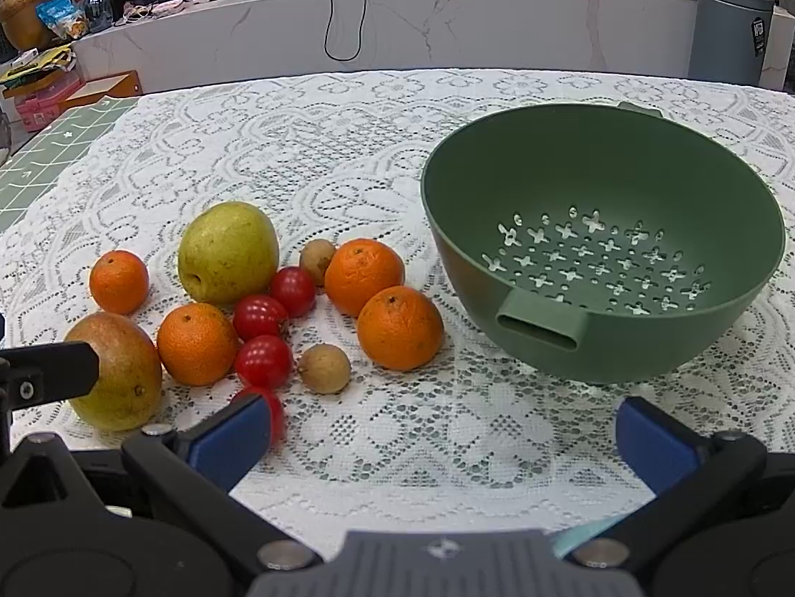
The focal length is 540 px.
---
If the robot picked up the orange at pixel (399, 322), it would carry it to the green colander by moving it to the right in the frame.
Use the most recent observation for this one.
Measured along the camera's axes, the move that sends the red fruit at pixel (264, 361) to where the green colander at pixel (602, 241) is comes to 19.9 cm to the right, 6.6 cm up and 9.5 cm forward.
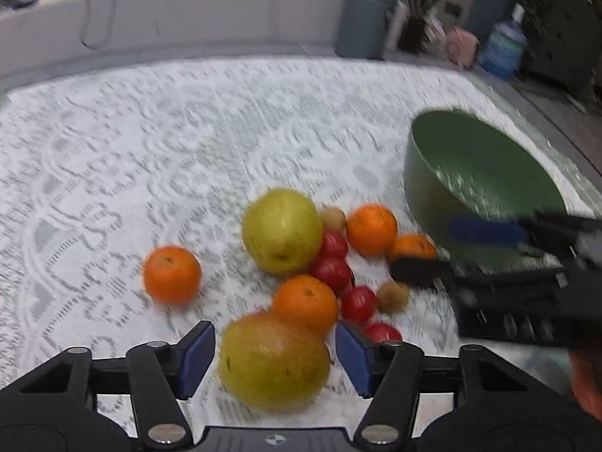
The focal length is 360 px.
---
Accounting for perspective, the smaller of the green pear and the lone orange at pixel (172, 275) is the lone orange.
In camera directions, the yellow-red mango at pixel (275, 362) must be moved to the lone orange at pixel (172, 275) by 7.2 cm to the left, 4.3 cm up and 5.4 cm forward.
